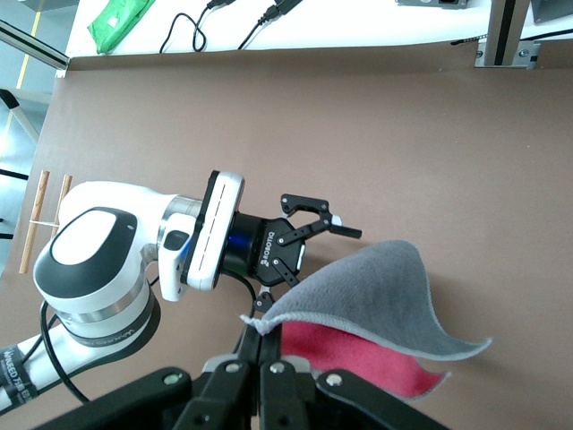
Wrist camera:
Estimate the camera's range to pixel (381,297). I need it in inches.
8.1
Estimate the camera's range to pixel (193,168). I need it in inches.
31.3
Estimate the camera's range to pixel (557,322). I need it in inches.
18.1
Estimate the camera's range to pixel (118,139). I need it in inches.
36.9
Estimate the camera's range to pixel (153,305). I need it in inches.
17.0
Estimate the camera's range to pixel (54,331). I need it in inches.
16.8
